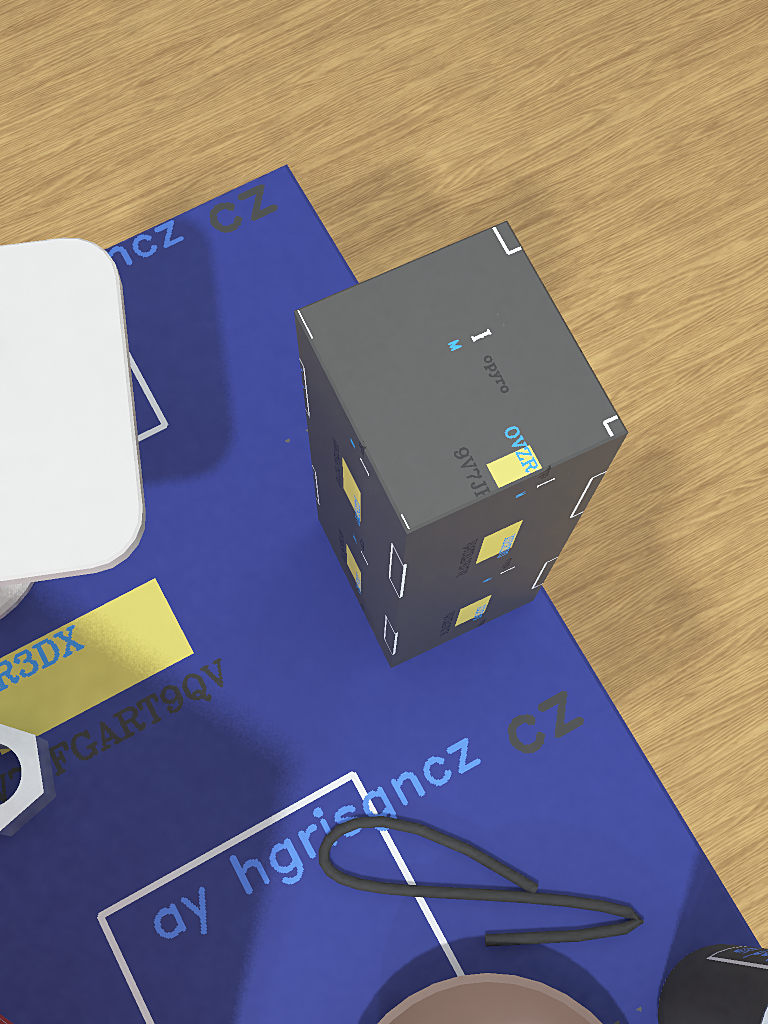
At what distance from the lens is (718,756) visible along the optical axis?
4.706 feet

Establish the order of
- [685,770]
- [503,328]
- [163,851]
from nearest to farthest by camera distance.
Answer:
1. [503,328]
2. [163,851]
3. [685,770]

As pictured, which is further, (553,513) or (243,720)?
(243,720)

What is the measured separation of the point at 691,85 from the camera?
170.1 cm

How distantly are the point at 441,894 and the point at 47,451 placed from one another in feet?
0.745

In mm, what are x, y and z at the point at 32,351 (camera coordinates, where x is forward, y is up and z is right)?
(407, 52, -114)

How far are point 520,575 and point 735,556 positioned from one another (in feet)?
3.655

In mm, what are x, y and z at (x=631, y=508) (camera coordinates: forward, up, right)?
(1521, 4, 300)

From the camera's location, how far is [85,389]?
1.325 feet

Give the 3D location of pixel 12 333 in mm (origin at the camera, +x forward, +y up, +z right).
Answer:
(409, 58, -121)

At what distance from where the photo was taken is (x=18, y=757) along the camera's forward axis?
0.480 m

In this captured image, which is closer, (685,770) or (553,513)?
(553,513)

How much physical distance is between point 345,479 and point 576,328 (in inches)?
48.98

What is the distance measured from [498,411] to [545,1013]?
246 millimetres

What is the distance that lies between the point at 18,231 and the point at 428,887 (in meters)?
1.334

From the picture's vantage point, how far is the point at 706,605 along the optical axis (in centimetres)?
148.7

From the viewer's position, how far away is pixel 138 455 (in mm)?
402

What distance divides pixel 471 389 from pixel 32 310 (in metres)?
0.161

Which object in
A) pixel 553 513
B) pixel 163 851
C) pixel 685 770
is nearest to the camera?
pixel 553 513

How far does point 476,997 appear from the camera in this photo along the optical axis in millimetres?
461

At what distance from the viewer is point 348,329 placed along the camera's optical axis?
342mm

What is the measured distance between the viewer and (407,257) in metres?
1.617
